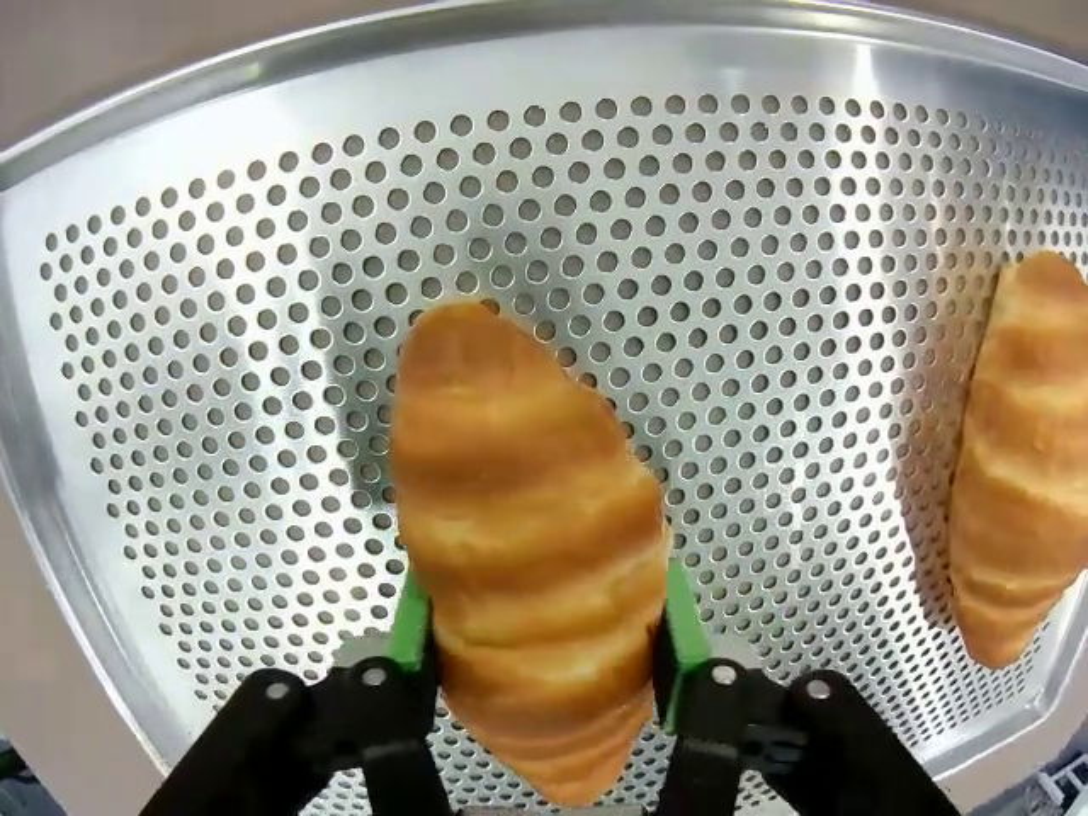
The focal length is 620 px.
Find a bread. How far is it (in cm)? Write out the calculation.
Location: (534, 534)
Edge pixels: (420, 581), (662, 513)
Span in pixels = √((662 - 420)² + (581 - 513)²) = 251 px
True span ≈ 5.0 cm
Distance from the camera = focal length · true span / span in pixels = 620 · 5.0 / 251 = 12.4 cm
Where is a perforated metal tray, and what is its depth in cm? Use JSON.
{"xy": [753, 213], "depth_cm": 13.7}
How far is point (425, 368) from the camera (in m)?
0.118
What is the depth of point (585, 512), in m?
0.115
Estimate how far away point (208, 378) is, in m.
0.136
